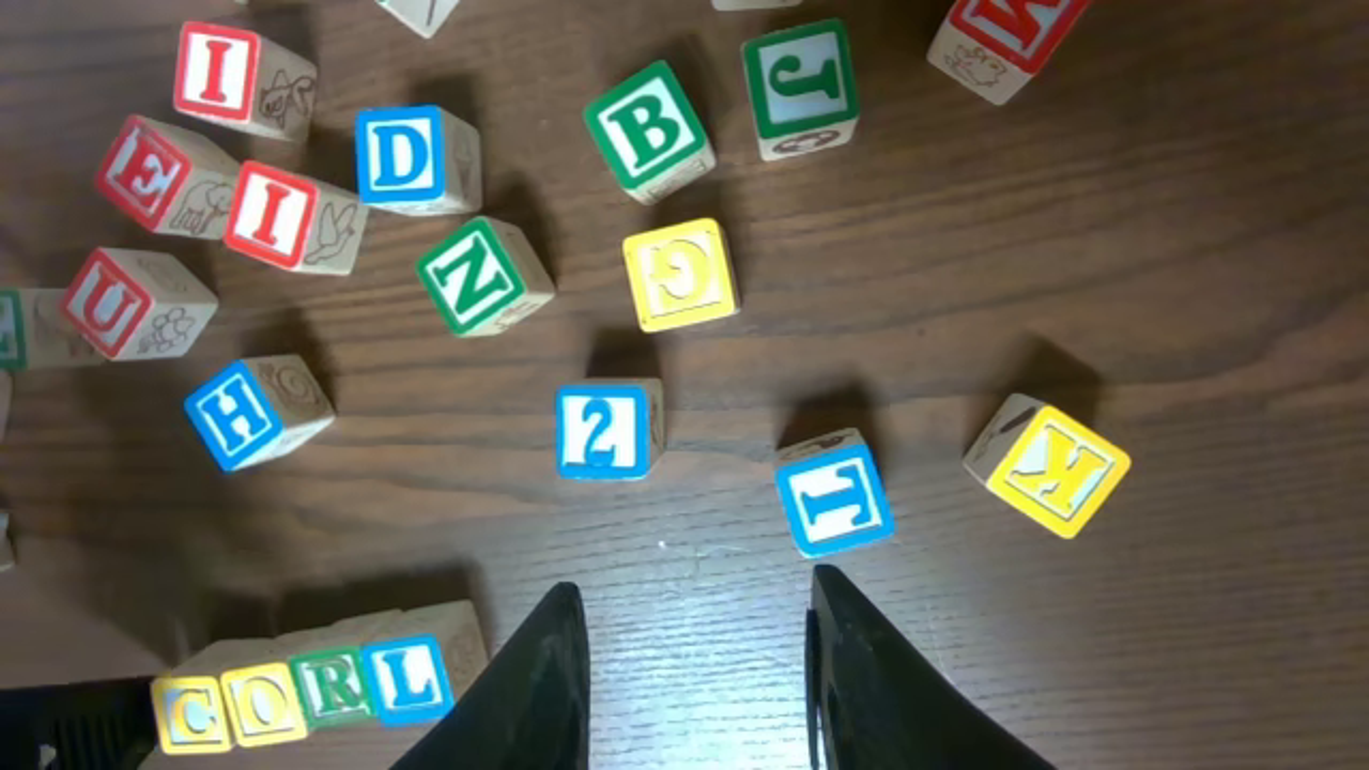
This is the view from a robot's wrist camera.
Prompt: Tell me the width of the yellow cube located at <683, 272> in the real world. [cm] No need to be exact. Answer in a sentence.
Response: To grasp the yellow cube located at <683, 272>, the gripper must open about 3 cm.

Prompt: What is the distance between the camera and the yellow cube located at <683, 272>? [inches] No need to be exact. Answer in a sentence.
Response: The range from the camera to the yellow cube located at <683, 272> is 8 in.

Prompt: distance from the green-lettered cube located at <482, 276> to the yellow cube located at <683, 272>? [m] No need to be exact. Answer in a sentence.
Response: The estimated distance from the yellow cube located at <683, 272> to the green-lettered cube located at <482, 276> is 0.06 m.

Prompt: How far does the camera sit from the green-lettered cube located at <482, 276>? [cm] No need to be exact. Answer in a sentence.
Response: The green-lettered cube located at <482, 276> has a depth from the camera of 22 cm.

